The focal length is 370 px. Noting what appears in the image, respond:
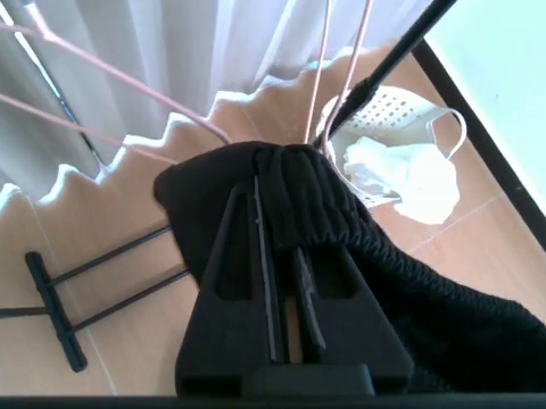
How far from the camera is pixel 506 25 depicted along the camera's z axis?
1346mm

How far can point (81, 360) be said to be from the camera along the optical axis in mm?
1086

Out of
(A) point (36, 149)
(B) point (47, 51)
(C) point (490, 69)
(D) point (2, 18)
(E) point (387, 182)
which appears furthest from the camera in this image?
(C) point (490, 69)

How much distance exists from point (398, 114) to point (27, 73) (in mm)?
1112

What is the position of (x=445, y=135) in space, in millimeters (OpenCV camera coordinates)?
(555, -224, 1252)

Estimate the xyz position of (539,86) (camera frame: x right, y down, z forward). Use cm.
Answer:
(91.3, -40.5, 134.7)

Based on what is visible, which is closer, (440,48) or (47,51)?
(47,51)

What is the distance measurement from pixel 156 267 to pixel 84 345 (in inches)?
12.75

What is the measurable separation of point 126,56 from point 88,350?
0.884m

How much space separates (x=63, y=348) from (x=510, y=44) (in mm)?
1808

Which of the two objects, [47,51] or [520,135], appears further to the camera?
[520,135]

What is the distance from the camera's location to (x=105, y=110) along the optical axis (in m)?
0.990

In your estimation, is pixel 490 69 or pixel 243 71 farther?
pixel 490 69

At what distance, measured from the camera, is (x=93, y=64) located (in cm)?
81.3

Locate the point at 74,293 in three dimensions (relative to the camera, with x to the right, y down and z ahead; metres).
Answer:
(-0.640, 0.287, 1.143)

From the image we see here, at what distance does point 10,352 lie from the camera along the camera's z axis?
1.061 metres

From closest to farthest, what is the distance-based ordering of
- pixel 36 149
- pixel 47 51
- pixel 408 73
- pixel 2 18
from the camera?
1. pixel 2 18
2. pixel 47 51
3. pixel 36 149
4. pixel 408 73

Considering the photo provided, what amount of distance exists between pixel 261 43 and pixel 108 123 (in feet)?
1.707

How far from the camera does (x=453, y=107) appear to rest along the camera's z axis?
5.441ft

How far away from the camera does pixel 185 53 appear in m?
0.985

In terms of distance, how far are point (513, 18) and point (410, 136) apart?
0.523 metres

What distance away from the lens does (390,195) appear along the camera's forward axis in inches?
45.54

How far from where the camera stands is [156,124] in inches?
46.52
